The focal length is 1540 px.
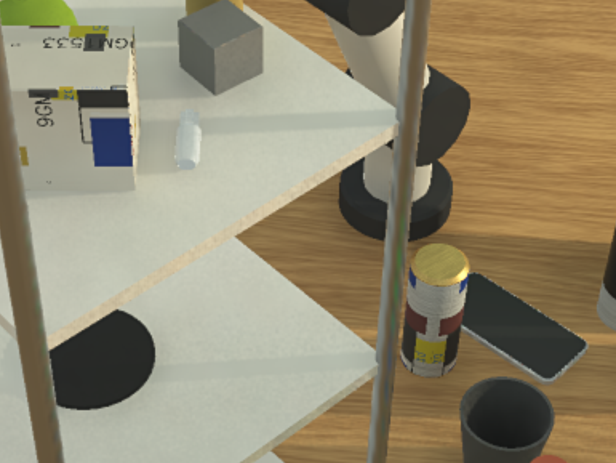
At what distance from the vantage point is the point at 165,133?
3.155 ft

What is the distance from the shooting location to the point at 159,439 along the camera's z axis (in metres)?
1.085

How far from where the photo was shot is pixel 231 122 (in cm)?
97.1

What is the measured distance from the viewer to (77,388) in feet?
3.645

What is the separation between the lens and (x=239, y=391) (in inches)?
44.00

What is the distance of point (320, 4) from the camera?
1313 mm

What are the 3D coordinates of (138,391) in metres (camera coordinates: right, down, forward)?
(-0.123, 0.116, 1.115)

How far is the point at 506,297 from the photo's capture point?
4.979 ft

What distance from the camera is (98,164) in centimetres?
90.7

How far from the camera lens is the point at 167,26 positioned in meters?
1.040
